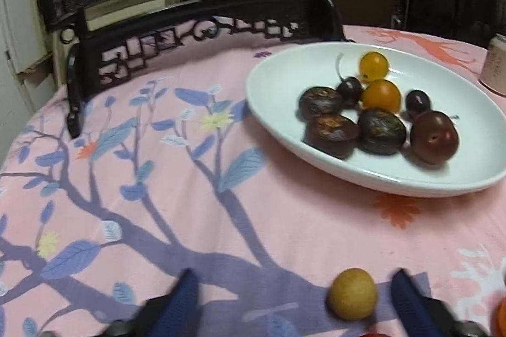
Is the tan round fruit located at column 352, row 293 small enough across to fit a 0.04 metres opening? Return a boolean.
True
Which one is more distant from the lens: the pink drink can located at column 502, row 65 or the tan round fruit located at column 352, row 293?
I'd go with the pink drink can.
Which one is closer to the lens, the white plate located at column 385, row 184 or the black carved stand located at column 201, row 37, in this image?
The closer one is the white plate.
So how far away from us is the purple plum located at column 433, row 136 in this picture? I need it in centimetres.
The camera is 18.1 centimetres from the purple plum located at column 433, row 136.
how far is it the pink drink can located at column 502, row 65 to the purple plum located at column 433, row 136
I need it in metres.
I get 0.293 metres.
